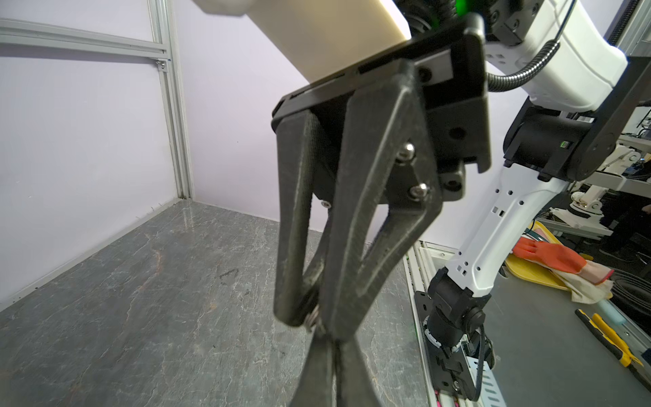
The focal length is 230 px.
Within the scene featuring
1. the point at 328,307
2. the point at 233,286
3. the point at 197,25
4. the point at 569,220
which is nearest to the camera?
the point at 328,307

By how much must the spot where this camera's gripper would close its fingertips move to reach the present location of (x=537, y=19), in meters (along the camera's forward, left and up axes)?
(0.081, -0.160, 0.181)

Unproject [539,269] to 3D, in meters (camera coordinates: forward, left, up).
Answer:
(0.675, -0.620, -0.190)

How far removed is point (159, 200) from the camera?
0.700 metres

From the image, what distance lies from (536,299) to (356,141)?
78.0 cm

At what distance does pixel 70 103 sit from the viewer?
44.7 centimetres

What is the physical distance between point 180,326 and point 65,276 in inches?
10.50

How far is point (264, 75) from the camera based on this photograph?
609 millimetres

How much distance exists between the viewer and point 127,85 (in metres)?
0.545

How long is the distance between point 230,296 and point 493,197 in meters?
0.498

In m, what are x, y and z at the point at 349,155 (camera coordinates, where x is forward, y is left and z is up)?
(0.079, -0.007, 0.015)

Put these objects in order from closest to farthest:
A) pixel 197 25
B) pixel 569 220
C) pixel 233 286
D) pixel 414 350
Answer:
pixel 414 350, pixel 233 286, pixel 197 25, pixel 569 220

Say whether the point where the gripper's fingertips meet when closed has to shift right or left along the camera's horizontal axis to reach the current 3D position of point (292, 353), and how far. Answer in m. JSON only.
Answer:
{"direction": "left", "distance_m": 0.063}

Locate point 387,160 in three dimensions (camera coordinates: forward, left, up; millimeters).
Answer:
(76, -19, 12)

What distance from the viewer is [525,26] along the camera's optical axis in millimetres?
168

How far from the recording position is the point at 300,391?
0.195ft

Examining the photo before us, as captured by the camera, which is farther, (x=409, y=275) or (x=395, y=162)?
(x=409, y=275)

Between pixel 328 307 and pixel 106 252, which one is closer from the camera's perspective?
pixel 328 307

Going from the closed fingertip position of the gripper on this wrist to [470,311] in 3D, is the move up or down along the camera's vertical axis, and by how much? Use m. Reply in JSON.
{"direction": "down", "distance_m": 0.119}

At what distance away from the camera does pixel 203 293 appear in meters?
0.458

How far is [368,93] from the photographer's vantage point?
0.082 meters

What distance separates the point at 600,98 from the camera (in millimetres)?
253

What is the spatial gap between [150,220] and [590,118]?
0.880 m

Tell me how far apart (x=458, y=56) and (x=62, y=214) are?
0.709 m

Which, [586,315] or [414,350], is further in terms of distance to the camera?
[586,315]

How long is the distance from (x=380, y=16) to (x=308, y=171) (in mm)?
64

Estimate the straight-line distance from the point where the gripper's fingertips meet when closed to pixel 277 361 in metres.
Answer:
0.352
